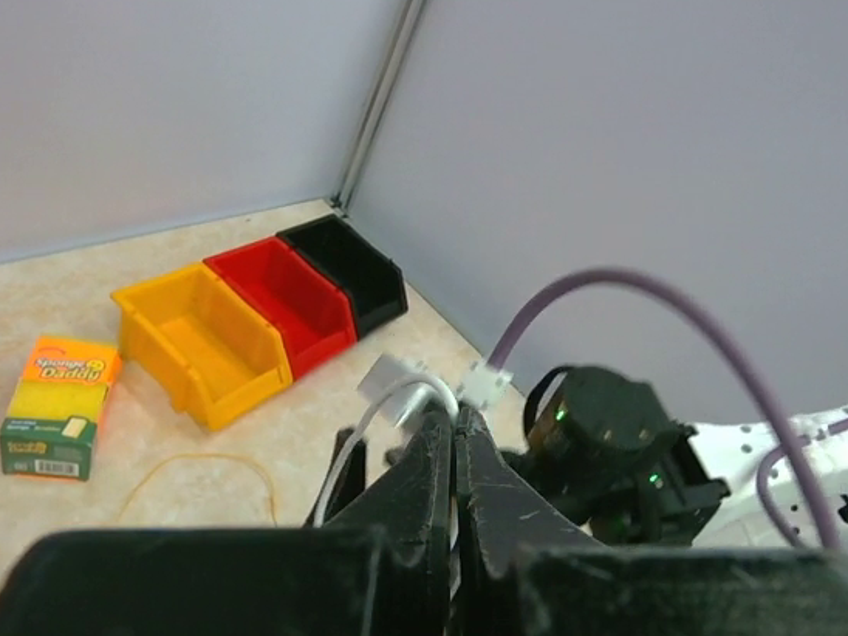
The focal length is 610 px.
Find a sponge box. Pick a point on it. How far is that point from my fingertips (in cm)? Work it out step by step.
Where the fingertips would meet: at (455, 427), depth ≈ 14.9 cm
Sponge box: at (50, 426), depth ≈ 53.5 cm
Ahead = object depth - fingertip depth = 53.5 - 14.9 = 38.6 cm
Right of the fingertips ≈ -36.1 cm
Down from the fingertips ≈ 5.0 cm
Straight-line distance = √(ahead² + right² + down²) = √(38.6² + (-36.1)² + 5.0²) = 53.1 cm
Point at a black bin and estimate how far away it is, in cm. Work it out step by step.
Position in the image: (342, 256)
Opposite edges: (313, 221), (391, 319)
Apparent size = √((391 - 313)² + (319 - 221)²) = 125 px
Real size ≈ 18.6 cm
Distance = focal length × real size / apparent size = 610 × 18.6 / 125 = 90.8 cm
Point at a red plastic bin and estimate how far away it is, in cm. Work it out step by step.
Position in the image: (266, 274)
Opposite edges: (249, 245), (334, 355)
Apparent size = √((334 - 249)² + (355 - 245)²) = 139 px
Real size ≈ 18.4 cm
Distance = focal length × real size / apparent size = 610 × 18.4 / 139 = 80.7 cm
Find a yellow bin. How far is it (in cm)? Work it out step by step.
Position in the image: (215, 355)
Opposite edges: (140, 284), (259, 403)
Apparent size = √((259 - 140)² + (403 - 284)²) = 168 px
Real size ≈ 18.7 cm
Distance = focal length × real size / apparent size = 610 × 18.7 / 168 = 67.9 cm
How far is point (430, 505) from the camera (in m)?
0.09
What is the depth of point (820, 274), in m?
0.69
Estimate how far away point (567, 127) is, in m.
0.82
